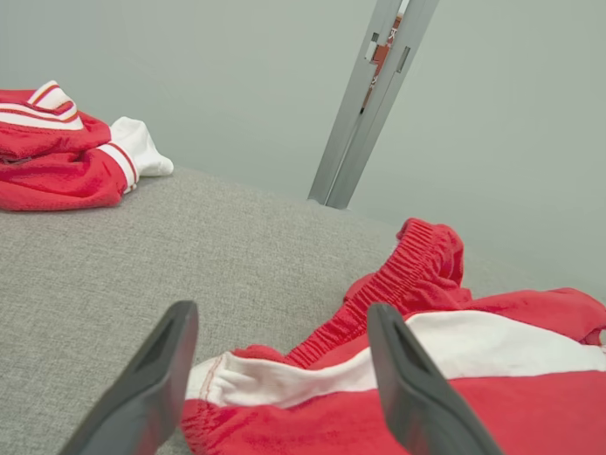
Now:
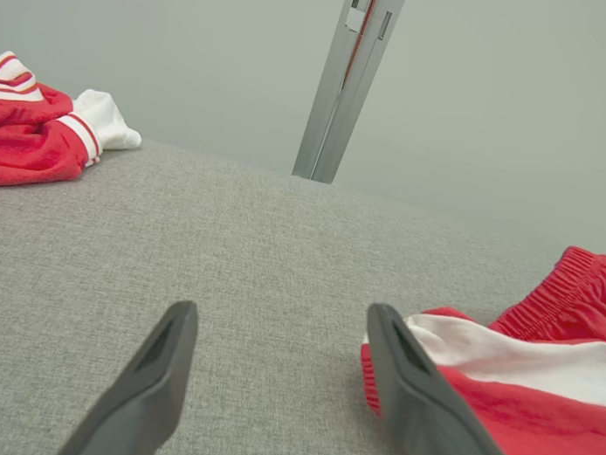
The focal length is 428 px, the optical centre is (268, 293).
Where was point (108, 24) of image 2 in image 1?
[136, 51]
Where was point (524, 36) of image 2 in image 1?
[538, 72]
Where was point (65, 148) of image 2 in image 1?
[106, 176]
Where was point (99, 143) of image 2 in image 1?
[137, 171]
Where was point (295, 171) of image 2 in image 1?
[311, 199]
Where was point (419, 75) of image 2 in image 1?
[435, 107]
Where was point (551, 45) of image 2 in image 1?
[564, 82]
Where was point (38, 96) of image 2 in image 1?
[79, 124]
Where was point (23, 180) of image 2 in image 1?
[66, 206]
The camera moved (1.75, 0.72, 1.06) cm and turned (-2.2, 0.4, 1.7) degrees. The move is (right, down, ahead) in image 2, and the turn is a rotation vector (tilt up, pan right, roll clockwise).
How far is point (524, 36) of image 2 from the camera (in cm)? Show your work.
In image 1: (538, 72)
Lens distortion: too large to triangulate
Depth by eye ≈ 58.9 cm
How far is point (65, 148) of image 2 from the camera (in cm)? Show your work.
In image 1: (106, 176)
Lens distortion: small
Corrected for the turn = (106, 176) rotated by (2.2, -0.4, -1.7) degrees = (97, 163)
Parallax in x = 97 - 65 = 32 px
Pixels from centre = 97 - 268 = -171 px
Depth = (focal length × move right - pixels from centre × move ahead) / parallax = (428 × 1.75 - (-171) × 1.06) / 32 = (749 - (-181.26)) / 32 = 930.26 / 32 = 29.1 cm
